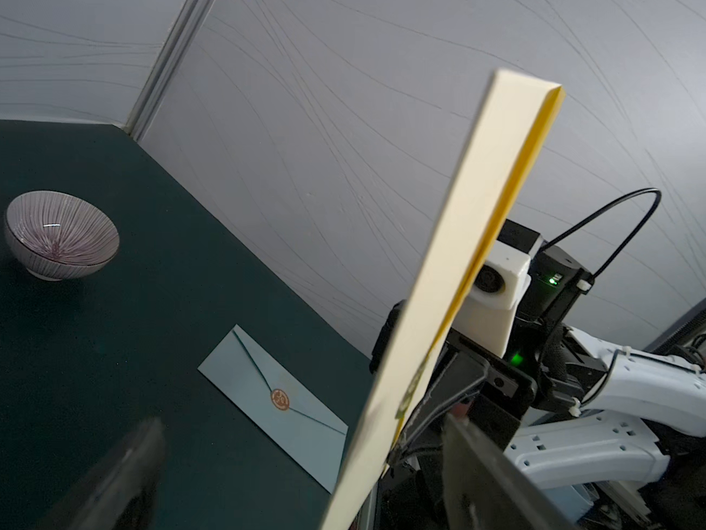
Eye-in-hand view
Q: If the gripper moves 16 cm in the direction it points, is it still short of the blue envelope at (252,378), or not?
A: Yes.
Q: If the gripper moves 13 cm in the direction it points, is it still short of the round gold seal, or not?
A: Yes.
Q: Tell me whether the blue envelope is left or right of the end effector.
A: Left.
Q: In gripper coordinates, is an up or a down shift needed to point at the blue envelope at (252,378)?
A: Down.
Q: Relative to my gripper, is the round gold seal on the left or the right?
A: Left.
